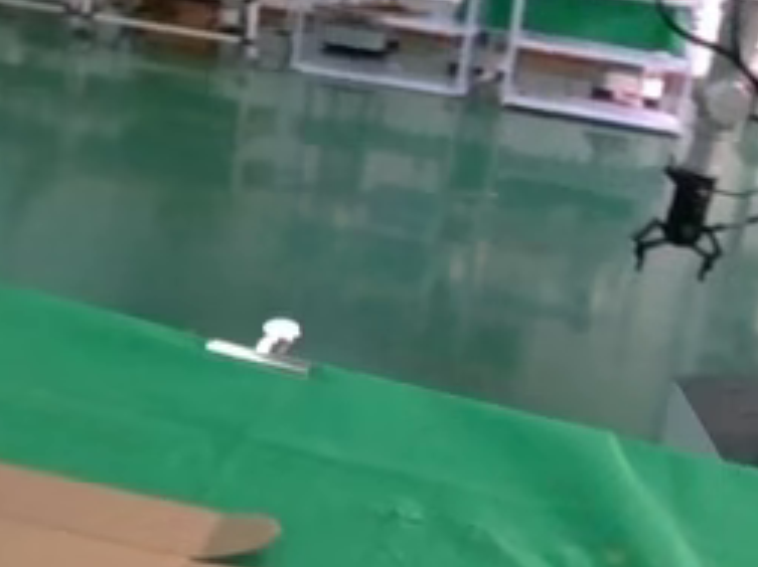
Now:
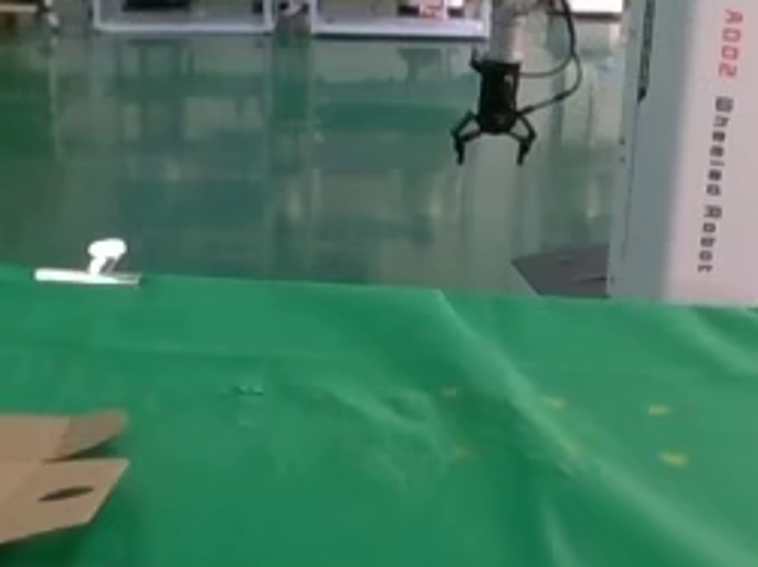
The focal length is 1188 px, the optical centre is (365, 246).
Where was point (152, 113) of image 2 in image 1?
[332, 158]
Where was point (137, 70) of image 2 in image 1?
[325, 114]
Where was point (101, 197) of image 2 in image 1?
[270, 234]
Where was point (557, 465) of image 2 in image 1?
out of view
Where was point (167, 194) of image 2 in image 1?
[334, 241]
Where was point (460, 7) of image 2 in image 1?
[656, 98]
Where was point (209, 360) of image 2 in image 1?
[369, 473]
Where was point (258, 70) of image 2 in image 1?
[443, 132]
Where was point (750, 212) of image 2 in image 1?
out of view
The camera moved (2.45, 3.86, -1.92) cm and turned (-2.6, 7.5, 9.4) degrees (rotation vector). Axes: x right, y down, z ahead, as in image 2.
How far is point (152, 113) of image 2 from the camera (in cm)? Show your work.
Match in image 1: (332, 158)
Lens distortion: small
Without the rotation = (332, 158) rotated by (2.6, -7.5, -9.4) degrees = (156, 122)
Parallax in y = 122 − 113 = 9 px, too small to triangulate
Estimated depth ≈ 438.9 cm
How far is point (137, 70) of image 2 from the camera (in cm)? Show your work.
Match in image 1: (325, 114)
Lens distortion: small
Without the rotation = (325, 114) rotated by (2.6, -7.5, -9.4) degrees = (142, 78)
Parallax in y = 78 − 70 = 8 px, too small to triangulate
Estimated depth ≈ 504.3 cm
